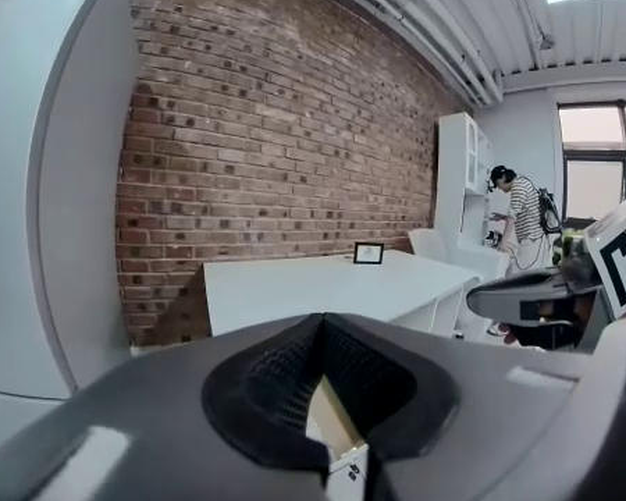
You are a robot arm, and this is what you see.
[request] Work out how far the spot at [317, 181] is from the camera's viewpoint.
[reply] 1.06 m
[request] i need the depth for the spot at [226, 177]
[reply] 0.82 m
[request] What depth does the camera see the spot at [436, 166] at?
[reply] 1.70 m
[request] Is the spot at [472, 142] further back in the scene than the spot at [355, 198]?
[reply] yes
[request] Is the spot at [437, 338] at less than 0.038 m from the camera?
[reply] no
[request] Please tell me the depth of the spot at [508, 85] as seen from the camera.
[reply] 1.60 m
